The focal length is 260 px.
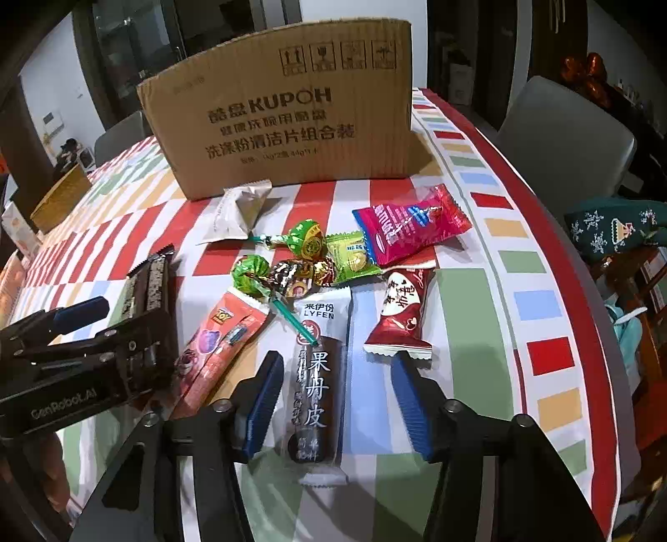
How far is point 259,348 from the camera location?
0.468 feet

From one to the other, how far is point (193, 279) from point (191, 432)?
0.461ft

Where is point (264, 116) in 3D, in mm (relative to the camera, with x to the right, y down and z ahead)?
(-58, -136, 166)

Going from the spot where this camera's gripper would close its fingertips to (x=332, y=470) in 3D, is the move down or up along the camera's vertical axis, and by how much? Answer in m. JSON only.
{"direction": "down", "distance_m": 0.053}

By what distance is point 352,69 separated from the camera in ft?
0.438

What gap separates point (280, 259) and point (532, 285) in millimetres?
185

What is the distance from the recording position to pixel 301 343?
0.418 ft

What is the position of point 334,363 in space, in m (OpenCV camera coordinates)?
(-0.001, 0.037, 0.122)

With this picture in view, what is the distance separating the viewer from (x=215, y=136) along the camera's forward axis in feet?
0.582

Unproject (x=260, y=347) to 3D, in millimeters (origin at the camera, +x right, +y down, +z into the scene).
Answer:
(-45, 35, 143)

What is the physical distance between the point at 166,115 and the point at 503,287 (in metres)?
0.301

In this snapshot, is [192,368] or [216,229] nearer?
[192,368]

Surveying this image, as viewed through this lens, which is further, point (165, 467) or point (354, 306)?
point (354, 306)

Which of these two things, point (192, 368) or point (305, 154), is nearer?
point (192, 368)

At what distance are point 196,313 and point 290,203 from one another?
12.1cm

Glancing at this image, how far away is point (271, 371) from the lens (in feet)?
0.331

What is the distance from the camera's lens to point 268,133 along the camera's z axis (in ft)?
0.591

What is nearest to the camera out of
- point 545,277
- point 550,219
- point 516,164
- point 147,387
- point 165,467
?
point 165,467

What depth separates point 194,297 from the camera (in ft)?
0.552

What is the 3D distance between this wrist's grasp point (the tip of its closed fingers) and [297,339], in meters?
0.023

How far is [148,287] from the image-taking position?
0.506 feet

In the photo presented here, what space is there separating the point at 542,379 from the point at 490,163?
9.54 inches

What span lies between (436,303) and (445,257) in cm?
3.9

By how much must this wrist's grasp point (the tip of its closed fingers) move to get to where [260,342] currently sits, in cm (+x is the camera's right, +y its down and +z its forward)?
(-4.6, -0.4, 1.5)

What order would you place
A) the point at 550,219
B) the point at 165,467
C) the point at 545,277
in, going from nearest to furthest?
the point at 165,467 < the point at 545,277 < the point at 550,219

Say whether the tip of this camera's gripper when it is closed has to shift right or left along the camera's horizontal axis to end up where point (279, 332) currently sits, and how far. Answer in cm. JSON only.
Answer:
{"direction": "left", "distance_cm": 3.5}

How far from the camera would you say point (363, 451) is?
107mm
